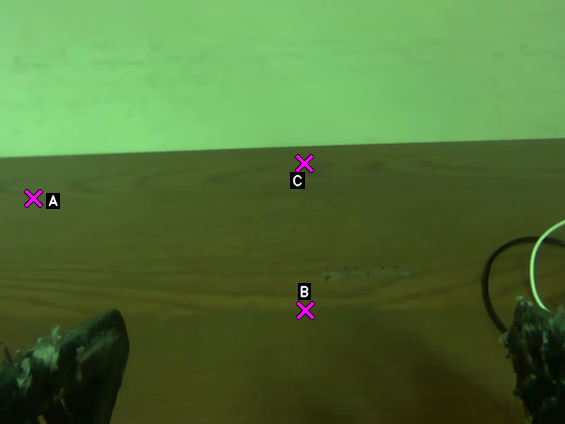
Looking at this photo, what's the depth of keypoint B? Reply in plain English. Approximately 320 millimetres.
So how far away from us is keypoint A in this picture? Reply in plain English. About 524 millimetres from the camera.
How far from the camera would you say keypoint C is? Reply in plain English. 556 millimetres.
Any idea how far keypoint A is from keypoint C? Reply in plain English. Approximately 365 millimetres.
